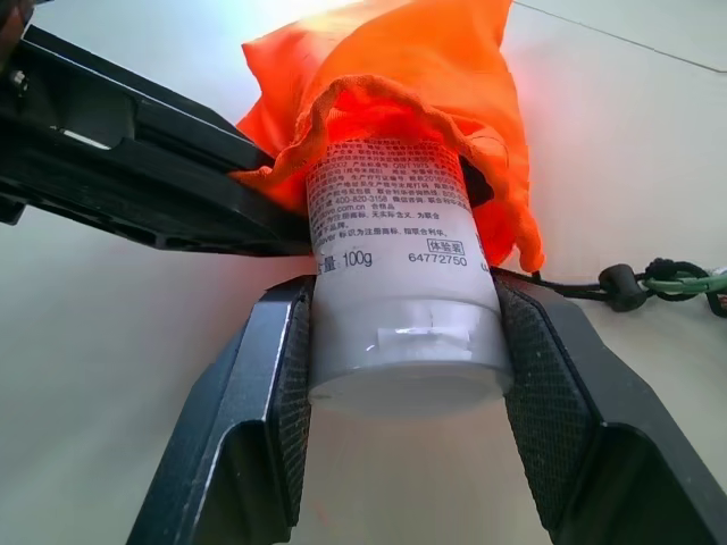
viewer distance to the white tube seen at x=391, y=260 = 8.2 cm
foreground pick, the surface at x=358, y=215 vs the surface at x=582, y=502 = The surface at x=582, y=502
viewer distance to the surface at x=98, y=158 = 8.5 cm
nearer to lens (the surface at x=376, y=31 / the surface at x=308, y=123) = The surface at x=308, y=123
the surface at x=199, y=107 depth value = 11.0 cm
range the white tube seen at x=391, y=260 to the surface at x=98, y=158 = 5.9 cm
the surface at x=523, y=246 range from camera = 10.3 cm
